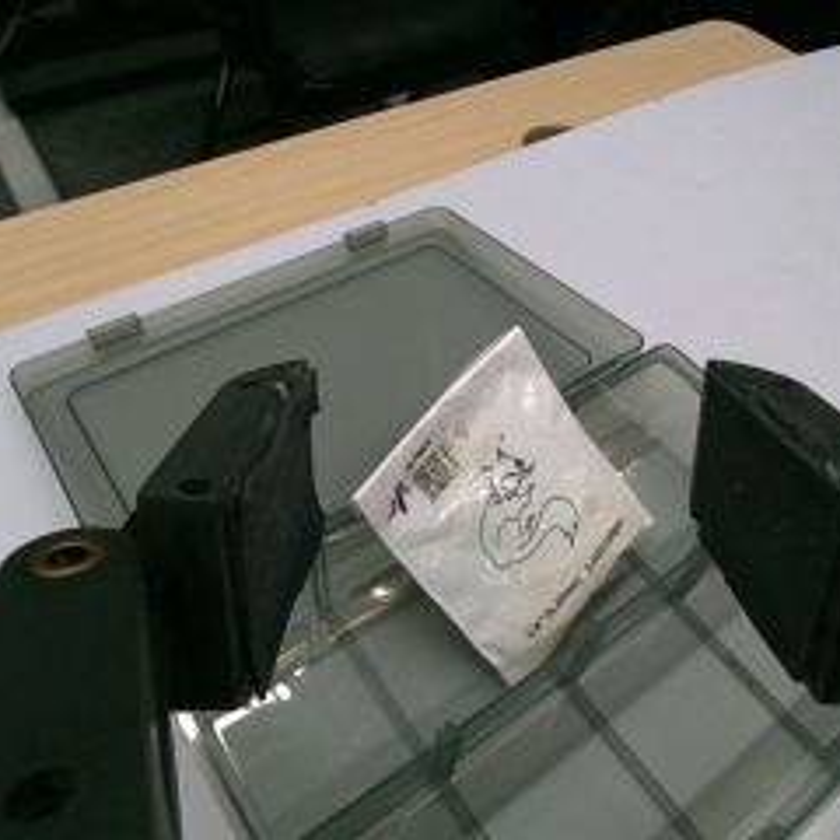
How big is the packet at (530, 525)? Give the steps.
Actual size: about 7.8 cm
Endpoints: (428, 410), (591, 593)
Size in pixels = sqrt((591 - 428)^2 + (593 - 410)^2) = 245 px
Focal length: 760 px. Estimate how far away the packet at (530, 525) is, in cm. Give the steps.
Depth = focal length * actual size / size in pixels = 760 * 7.8 / 245 = 24.2 cm
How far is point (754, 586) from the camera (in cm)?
9.1
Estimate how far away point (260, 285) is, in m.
0.319
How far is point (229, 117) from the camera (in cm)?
141.6
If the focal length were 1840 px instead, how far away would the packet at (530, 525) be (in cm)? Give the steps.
Depth = focal length * actual size / size in pixels = 1840 * 7.8 / 245 = 58.6 cm
